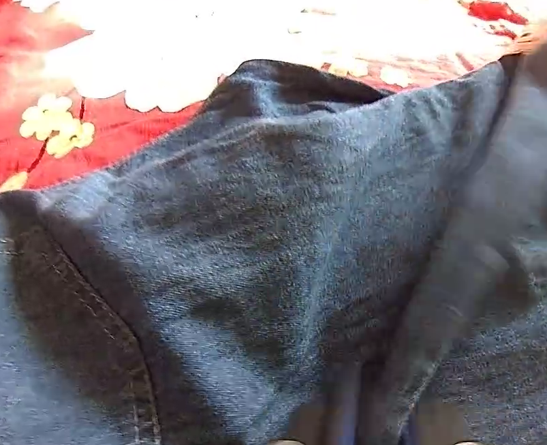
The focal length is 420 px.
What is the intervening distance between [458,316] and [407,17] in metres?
0.292

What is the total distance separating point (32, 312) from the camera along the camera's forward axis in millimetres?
109

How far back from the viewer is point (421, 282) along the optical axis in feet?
0.419

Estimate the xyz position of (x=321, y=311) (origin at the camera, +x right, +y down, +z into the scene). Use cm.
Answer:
(1.4, 2.6, 11.9)

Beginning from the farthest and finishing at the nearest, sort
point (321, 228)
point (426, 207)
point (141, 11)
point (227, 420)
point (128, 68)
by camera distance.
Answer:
point (141, 11)
point (128, 68)
point (426, 207)
point (321, 228)
point (227, 420)

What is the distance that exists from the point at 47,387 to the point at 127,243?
4.6 cm

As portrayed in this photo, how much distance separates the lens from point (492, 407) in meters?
0.110

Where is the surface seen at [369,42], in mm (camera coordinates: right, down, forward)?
(60, -127, 269)

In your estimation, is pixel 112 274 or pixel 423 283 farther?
pixel 423 283

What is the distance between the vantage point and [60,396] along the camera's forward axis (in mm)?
97

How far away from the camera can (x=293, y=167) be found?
119mm

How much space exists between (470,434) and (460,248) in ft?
0.245

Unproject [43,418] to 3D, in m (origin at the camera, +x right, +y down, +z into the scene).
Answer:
(-0.064, 0.047, 0.090)

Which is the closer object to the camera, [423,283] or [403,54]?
[423,283]

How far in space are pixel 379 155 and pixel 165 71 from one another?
0.138 meters

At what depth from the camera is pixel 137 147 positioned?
183 mm

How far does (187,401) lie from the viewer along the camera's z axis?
97 millimetres

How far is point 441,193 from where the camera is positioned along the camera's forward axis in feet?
0.473

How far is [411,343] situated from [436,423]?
0.130 feet

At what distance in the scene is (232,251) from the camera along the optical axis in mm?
108

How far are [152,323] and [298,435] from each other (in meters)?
0.045

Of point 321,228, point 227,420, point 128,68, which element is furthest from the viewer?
point 128,68

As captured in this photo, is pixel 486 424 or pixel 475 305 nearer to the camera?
pixel 486 424
